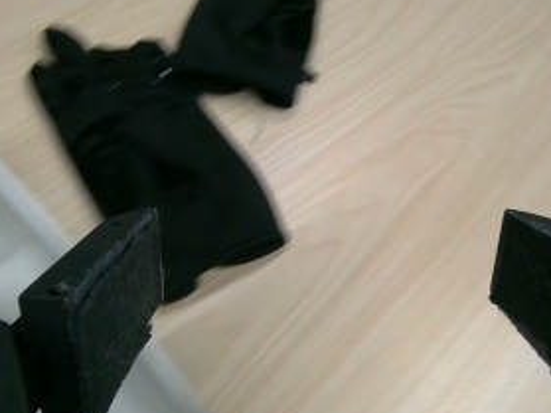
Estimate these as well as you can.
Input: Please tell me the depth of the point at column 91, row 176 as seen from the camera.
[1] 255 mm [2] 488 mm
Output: 1
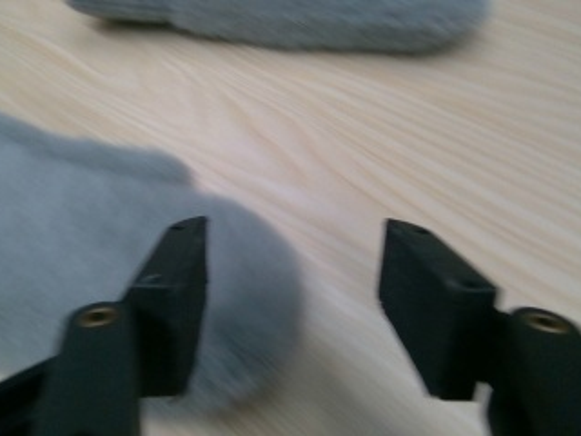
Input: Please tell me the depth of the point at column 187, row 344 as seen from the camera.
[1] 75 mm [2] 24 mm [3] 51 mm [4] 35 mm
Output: 1
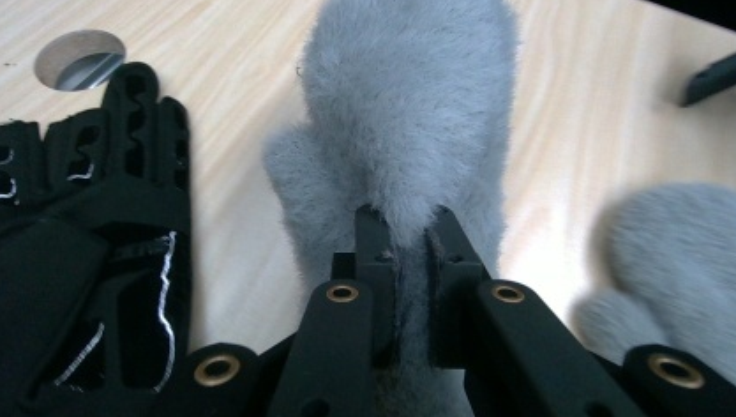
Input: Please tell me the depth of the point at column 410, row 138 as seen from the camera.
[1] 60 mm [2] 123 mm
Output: 2
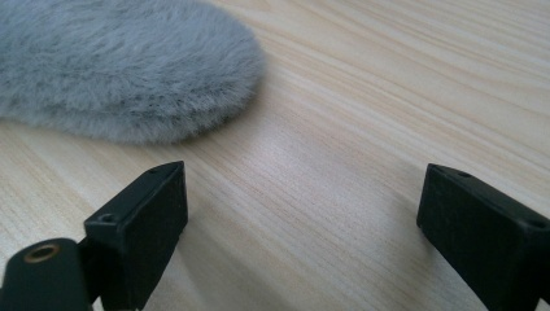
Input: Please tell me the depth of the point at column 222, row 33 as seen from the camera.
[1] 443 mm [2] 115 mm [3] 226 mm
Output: 2
